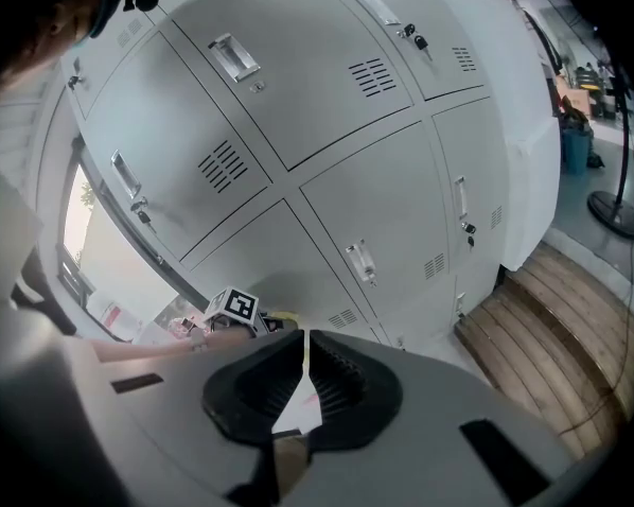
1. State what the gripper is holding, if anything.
The gripper doesn't clearly appear to be holding anything, though a pale, pointed shape is visible between its jaws.
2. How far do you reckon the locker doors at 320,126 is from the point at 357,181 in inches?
4.3 inches.
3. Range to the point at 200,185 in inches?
8.8 inches.
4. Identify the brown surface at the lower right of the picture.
It is a set of wooden planks that look like a step or platform.
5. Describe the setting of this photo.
It is an indoor room with a bank of light grey metal lockers and some wooden boards on the right.
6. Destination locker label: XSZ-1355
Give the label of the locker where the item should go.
The item should go in the locker labelled XSZ-1355.
